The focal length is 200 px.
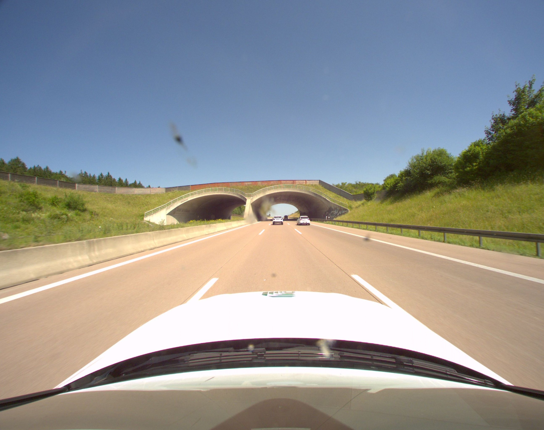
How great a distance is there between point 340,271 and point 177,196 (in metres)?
60.3

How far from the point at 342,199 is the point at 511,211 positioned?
40.8 metres

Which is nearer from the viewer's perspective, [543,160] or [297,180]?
[543,160]

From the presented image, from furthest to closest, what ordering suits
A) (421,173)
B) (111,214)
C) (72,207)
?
(111,214) → (72,207) → (421,173)

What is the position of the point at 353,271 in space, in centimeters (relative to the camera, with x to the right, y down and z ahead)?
(211, 155, 550)

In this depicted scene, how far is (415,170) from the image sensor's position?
28939mm

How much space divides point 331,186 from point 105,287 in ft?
192

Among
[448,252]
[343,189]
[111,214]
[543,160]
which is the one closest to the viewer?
[448,252]

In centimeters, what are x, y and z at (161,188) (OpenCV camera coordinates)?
(-3494, -772, 6245)

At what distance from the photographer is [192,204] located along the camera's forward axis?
61.7m

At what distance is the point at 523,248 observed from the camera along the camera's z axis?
8.51 m

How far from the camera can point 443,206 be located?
18575 millimetres

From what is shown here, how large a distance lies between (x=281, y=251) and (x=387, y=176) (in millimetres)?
45918

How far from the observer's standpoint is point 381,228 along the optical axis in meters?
21.7

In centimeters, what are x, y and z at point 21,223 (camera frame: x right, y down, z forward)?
(-3088, 118, 2472)

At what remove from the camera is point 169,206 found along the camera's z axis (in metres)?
52.0

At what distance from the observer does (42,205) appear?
31173mm

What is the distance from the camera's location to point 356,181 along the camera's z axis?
203 feet

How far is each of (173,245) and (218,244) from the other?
93.8 inches

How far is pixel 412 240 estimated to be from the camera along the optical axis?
38.1 feet

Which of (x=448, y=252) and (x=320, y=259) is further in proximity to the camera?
(x=448, y=252)

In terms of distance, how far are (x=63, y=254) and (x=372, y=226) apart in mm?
24624
